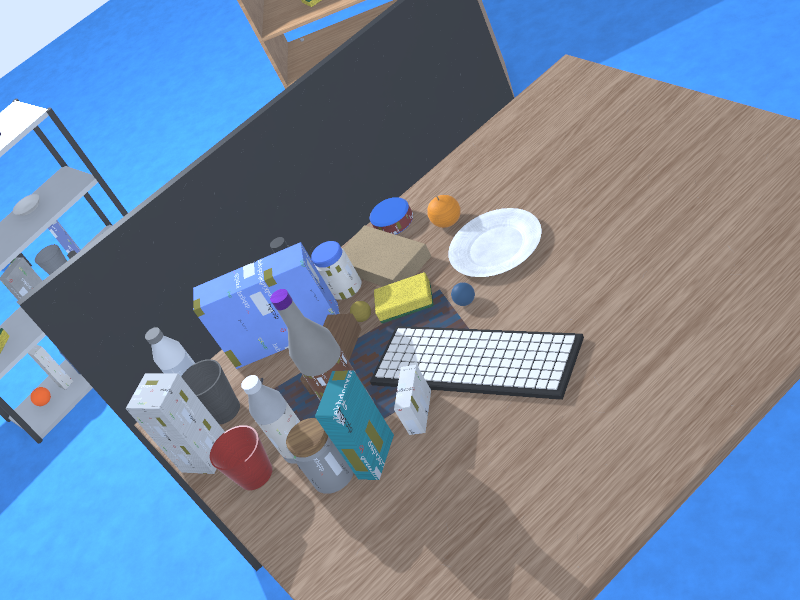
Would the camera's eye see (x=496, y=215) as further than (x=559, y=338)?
Yes

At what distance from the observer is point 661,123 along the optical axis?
81.29 inches

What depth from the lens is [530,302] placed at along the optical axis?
1859mm

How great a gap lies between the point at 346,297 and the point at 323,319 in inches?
3.21

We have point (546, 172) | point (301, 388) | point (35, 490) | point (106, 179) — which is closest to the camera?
point (301, 388)

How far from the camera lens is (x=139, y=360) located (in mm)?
2316

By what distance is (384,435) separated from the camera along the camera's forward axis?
173.2 centimetres

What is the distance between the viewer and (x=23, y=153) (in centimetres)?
505.9

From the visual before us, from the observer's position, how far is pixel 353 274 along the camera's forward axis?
2.033m

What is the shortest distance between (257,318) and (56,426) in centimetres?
182.0

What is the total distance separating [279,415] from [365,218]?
0.914 meters

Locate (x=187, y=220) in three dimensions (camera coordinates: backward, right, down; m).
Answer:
(-2.259, -0.453, -0.170)

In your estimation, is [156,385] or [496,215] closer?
[156,385]

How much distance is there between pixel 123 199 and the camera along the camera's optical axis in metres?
4.391

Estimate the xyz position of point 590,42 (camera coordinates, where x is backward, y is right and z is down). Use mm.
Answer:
(-3895, 701, -947)

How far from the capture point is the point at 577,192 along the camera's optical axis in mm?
2017

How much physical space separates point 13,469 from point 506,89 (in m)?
2.021
